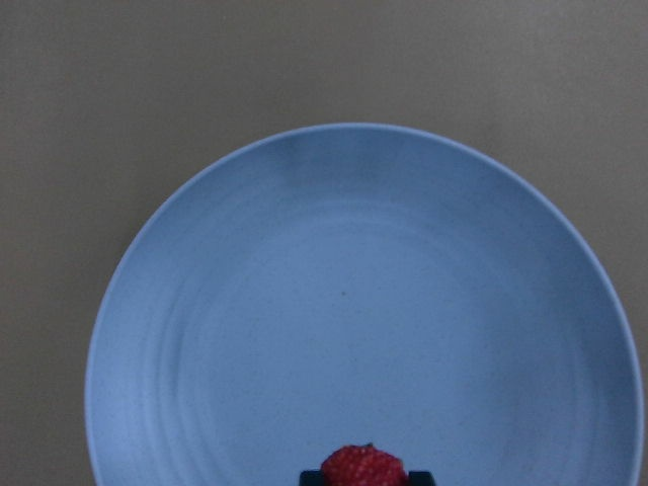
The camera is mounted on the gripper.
depth of the spot at pixel <470, 379>
[centimeters] No need to be exact.
21 centimeters
Less than 9.9 centimeters from the camera: is that where the spot at pixel <253, 119> is?
No
nearer the camera? the spot at pixel <541, 325> or the spot at pixel <44, 147>
The spot at pixel <541, 325>
Can you estimate how far the spot at pixel <470, 379> is from the spot at pixel <541, 325>, in centimeters? No need to be exact.
4 centimeters
